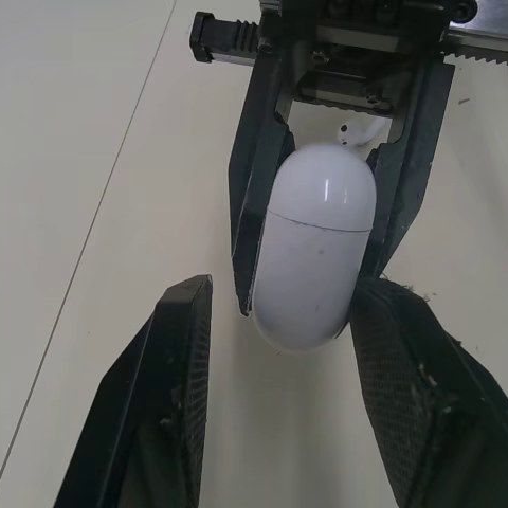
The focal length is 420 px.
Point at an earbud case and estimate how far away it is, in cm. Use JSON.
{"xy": [312, 249], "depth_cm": 8.0}
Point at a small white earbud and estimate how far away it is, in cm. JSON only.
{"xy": [359, 129], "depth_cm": 25.3}
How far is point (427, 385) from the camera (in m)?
0.06
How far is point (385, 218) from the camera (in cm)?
9.8
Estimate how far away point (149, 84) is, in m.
0.32
